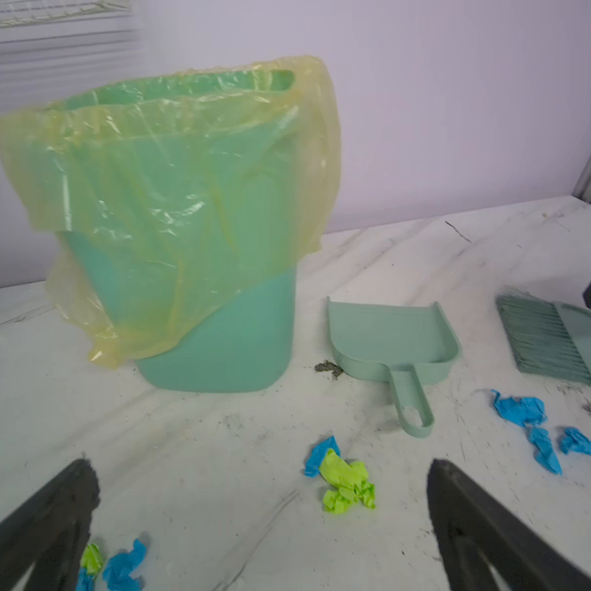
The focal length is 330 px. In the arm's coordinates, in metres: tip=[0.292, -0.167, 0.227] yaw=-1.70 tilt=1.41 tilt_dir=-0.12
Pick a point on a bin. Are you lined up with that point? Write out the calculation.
Bin: at (189, 245)
Where the gripper would land if lowered straight down: below the picture
Offset right in the picture ≈ -0.045 m
Offset up in the picture ≈ 0.145 m
Picture right, in the arm's axes = (cos(yaw), sin(yaw)) = (cos(-1.70), sin(-1.70)) = (-0.129, -0.992)
Picture up, in the arm's axes = (-sin(yaw), cos(yaw)) = (0.992, -0.129)
Move = offset right · picture right + offset up · picture up = -0.045 · (-0.129, -0.992) + 0.145 · (0.992, -0.129) = (0.150, 0.026) m
New position = tip + move = (0.292, -0.167) + (0.150, 0.026) = (0.442, -0.141) m
Distance to move = √(0.150² + 0.026²) = 0.152 m
Lined up (within 0.02 m)? 0.152 ≥ 0.02, so no
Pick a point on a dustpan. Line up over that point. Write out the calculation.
Dustpan: at (389, 343)
Where the gripper would land if lowered straight down: below the picture
Offset right in the picture ≈ 0.145 m
Offset up in the picture ≈ 0.243 m
Picture right, in the arm's axes = (cos(yaw), sin(yaw)) = (cos(-1.70), sin(-1.70)) = (-0.129, -0.992)
Picture up, in the arm's axes = (-sin(yaw), cos(yaw)) = (0.992, -0.129)
Move = offset right · picture right + offset up · picture up = 0.145 · (-0.129, -0.992) + 0.243 · (0.992, -0.129) = (0.222, -0.175) m
New position = tip + move = (0.292, -0.167) + (0.222, -0.175) = (0.514, -0.342) m
Distance to move = √(0.222² + (-0.175)²) = 0.283 m
Lined up already (within 0.02 m)? 0.283 ≥ 0.02, so no
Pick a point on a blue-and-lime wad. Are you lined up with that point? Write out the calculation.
Blue-and-lime wad: at (342, 480)
Where the gripper would land if lowered straight down: below the picture
Offset right in the picture ≈ 0.057 m
Offset up in the picture ≈ 0.093 m
Picture right, in the arm's axes = (cos(yaw), sin(yaw)) = (cos(-1.70), sin(-1.70)) = (-0.129, -0.992)
Picture up, in the arm's axes = (-sin(yaw), cos(yaw)) = (0.992, -0.129)
Move = offset right · picture right + offset up · picture up = 0.057 · (-0.129, -0.992) + 0.093 · (0.992, -0.129) = (0.085, -0.069) m
New position = tip + move = (0.292, -0.167) + (0.085, -0.069) = (0.377, -0.236) m
Distance to move = √(0.085² + (-0.069)²) = 0.109 m
Lined up (within 0.02 m)? 0.109 ≥ 0.02, so no
